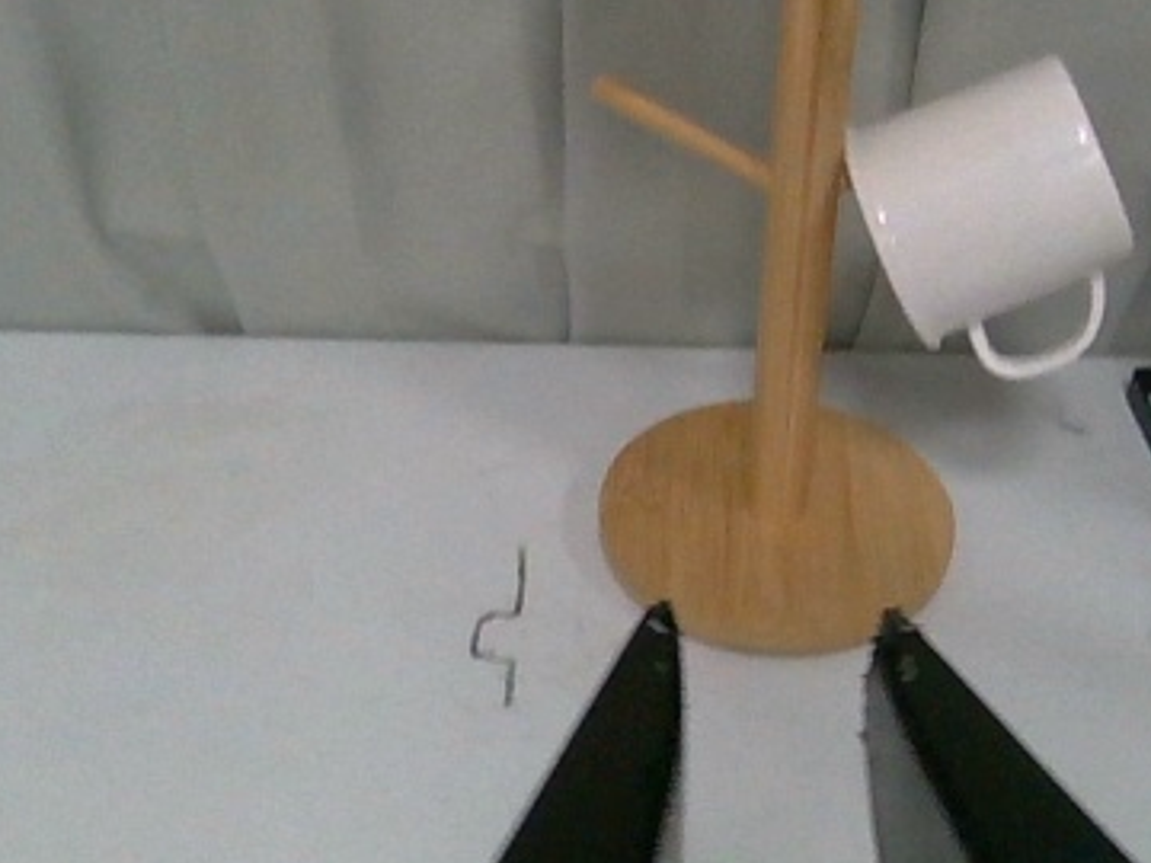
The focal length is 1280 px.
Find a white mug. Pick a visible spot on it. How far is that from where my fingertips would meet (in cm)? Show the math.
Where the fingertips would meet: pixel (744, 615), depth ≈ 10.2 cm
White mug: pixel (986, 186), depth ≈ 35.5 cm
Forward = object depth − fingertip depth = 35.5 − 10.2 = 25.3 cm
Right of the fingertips ≈ 8.9 cm
Down from the fingertips ≈ -6.6 cm
Straight-line distance = √(forward² + right² + down²) = √(25.3² + 8.9² + (-6.6)²) = 27.6 cm
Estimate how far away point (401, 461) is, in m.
0.492
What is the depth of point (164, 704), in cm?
39.5
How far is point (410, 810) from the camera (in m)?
0.363
